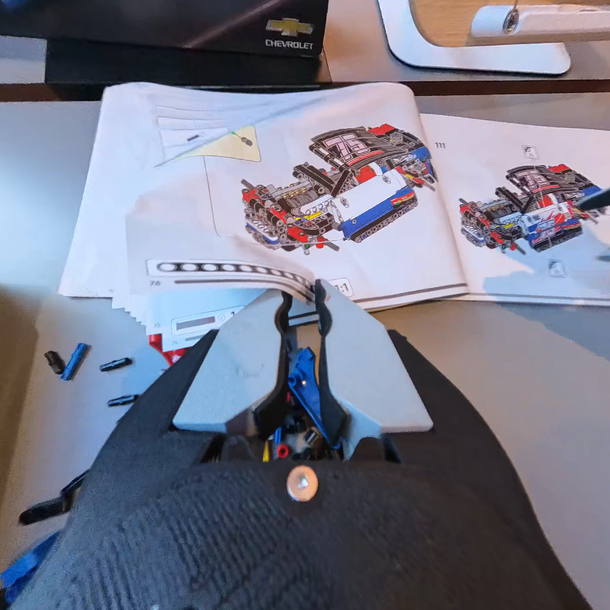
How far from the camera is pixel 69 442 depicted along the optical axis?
0.519 feet

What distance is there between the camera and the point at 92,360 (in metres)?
0.17

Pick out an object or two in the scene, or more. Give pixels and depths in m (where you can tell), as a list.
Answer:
- black set box [185,26]: 0.230 m
- white stand [478,49]
- blue pin [75,361]: 0.165 m
- grey table [495,379]: 0.200 m
- open instruction booklet [379,204]: 0.198 m
- booklet page [231,267]: 0.126 m

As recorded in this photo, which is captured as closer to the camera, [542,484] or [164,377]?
[164,377]

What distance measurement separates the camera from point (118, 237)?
0.19m

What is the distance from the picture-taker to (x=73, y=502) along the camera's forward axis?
14.9cm

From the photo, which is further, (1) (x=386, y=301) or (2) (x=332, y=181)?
(2) (x=332, y=181)

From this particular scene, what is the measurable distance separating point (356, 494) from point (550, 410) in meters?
0.24

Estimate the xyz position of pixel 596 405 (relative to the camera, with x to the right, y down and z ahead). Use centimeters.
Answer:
(23.1, 7.9, 20.3)

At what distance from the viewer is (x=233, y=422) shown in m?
0.07

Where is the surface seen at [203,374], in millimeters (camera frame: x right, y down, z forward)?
(-31, 21, 77)

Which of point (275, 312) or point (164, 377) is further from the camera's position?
point (275, 312)

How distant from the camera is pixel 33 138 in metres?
0.21

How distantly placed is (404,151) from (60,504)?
334mm

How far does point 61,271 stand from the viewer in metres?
0.18

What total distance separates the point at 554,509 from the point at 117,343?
326mm

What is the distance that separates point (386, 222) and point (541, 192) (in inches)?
7.14

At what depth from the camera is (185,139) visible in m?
0.22
